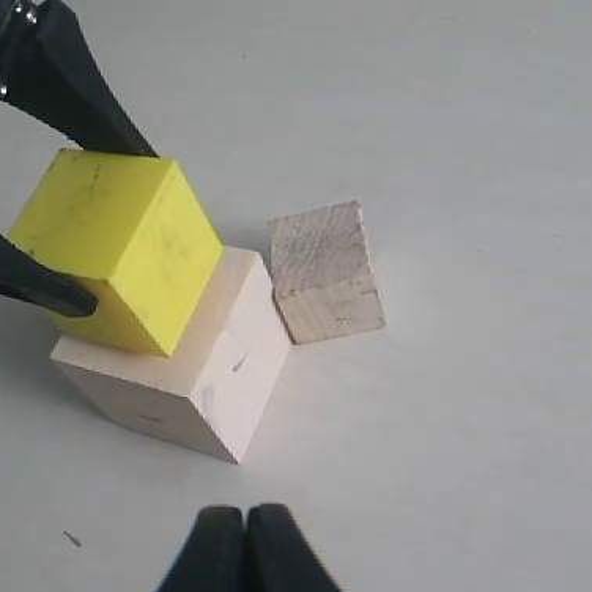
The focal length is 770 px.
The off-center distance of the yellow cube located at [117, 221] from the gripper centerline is 0.04 metres to the left.
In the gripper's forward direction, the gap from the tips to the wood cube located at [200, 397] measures 0.22 metres.
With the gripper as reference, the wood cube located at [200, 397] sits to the left.
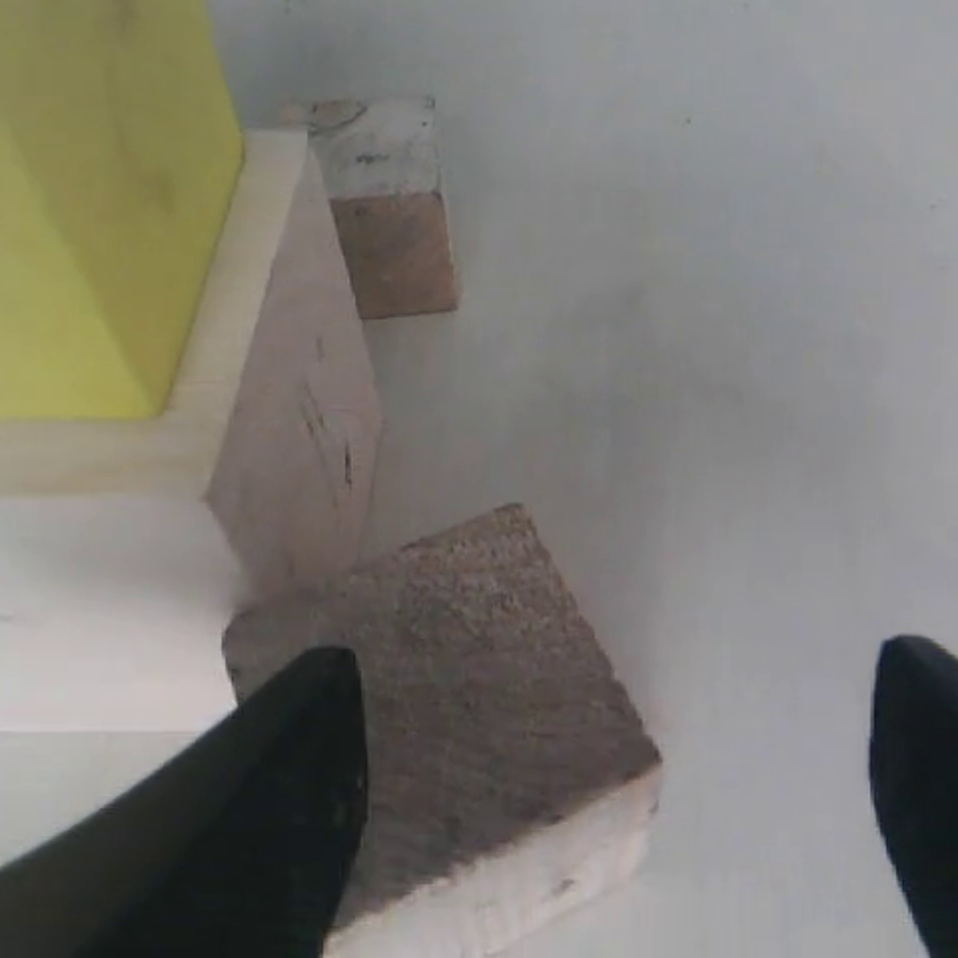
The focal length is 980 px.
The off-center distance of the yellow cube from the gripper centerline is 0.06 metres to the left.
